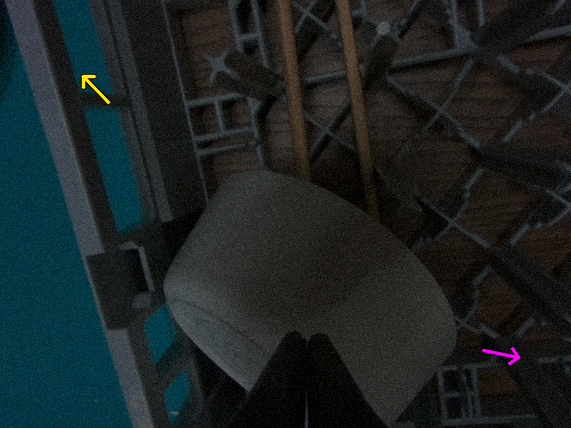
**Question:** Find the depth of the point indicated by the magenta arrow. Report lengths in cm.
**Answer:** 19.3 cm.

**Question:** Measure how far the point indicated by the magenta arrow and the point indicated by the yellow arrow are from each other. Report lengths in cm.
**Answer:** About 28.4 cm apart.

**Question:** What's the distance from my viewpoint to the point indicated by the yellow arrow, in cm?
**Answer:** Looks like 22.6 cm.

